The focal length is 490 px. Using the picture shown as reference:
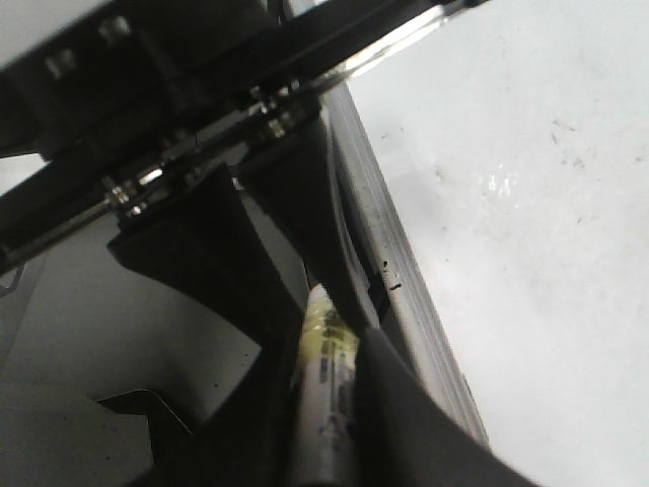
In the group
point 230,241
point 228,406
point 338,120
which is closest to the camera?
point 228,406

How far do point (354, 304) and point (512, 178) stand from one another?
0.418 feet

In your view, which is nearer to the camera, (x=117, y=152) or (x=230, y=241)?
(x=117, y=152)

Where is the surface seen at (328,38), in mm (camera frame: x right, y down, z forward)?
(0, -47, 121)

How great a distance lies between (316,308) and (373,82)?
0.668 ft

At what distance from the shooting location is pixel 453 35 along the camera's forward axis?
27.4 cm

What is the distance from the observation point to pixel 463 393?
218mm

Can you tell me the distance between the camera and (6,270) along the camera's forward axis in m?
0.15

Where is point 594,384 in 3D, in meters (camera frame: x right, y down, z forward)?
(0.100, 0.057, 0.189)

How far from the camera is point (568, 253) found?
20.7 cm

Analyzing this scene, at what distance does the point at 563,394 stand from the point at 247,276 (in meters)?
0.14

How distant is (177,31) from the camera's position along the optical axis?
10.5cm

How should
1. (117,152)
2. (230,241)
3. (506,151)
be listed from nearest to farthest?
(117,152), (230,241), (506,151)

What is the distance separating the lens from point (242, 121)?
0.12m

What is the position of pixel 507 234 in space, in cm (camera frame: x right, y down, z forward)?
(8.1, 0.1, 22.5)

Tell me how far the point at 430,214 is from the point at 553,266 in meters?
0.07

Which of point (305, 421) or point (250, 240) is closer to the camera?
point (305, 421)

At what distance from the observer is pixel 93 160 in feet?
0.41

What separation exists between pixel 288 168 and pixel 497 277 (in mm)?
136

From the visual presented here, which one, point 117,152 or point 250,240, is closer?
point 117,152

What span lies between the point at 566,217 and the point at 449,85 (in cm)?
9.8

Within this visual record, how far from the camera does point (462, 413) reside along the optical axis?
0.21m

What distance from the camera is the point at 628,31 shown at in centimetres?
21.5
